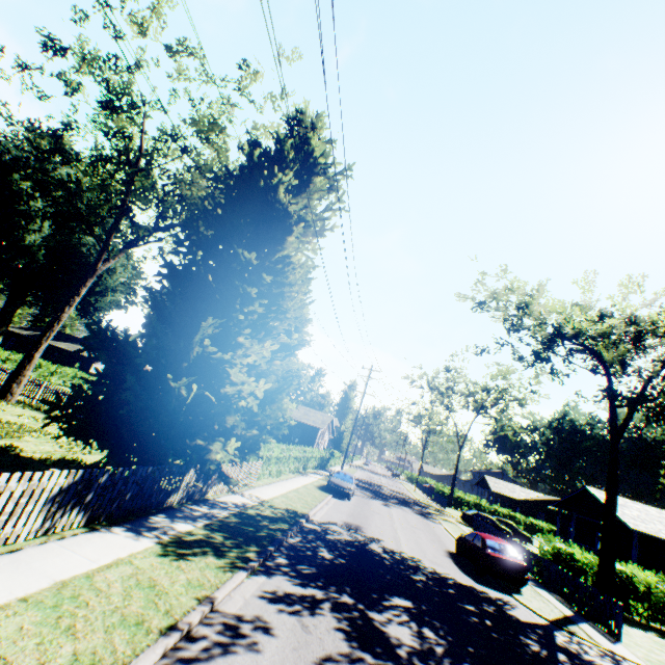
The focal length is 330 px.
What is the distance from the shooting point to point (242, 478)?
15852 mm

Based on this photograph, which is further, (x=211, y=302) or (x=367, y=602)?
(x=211, y=302)

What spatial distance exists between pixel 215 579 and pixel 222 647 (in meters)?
1.86

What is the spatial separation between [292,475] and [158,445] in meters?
19.0

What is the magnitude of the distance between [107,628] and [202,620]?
1595 millimetres

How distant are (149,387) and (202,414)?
225 cm

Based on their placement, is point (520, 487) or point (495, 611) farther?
point (520, 487)

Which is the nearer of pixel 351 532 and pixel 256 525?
pixel 256 525

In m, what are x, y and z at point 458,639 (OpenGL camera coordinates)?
(3.11, -7.58, -8.20)

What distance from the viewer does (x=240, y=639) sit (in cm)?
555

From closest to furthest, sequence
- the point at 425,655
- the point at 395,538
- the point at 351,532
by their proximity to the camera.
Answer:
1. the point at 425,655
2. the point at 351,532
3. the point at 395,538

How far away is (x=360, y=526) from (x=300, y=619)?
36.5 ft

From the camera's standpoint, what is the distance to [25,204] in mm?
33844

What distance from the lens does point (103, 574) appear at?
584 cm

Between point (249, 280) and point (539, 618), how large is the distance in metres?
15.9

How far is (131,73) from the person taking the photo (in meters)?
16.4

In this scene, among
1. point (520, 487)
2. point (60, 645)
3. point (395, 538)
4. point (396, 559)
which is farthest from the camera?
point (520, 487)

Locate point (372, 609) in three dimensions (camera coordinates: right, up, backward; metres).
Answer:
(0.99, -6.86, -8.24)

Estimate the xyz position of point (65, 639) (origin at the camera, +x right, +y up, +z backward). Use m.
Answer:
(-3.41, -3.93, -4.26)

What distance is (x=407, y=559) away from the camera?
1377 cm

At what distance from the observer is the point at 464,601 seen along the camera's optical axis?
36.4 feet

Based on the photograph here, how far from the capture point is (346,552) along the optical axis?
1202 centimetres

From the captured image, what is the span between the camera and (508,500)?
62906 millimetres
